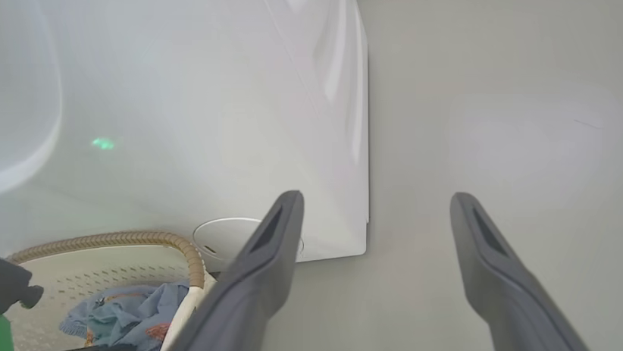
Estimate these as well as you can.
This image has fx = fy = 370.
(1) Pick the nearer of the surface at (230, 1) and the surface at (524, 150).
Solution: the surface at (230, 1)
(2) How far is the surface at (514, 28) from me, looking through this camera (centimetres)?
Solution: 58.3 cm
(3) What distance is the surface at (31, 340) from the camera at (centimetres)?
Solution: 45.7 cm
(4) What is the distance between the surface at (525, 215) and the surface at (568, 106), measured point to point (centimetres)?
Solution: 18.2 cm
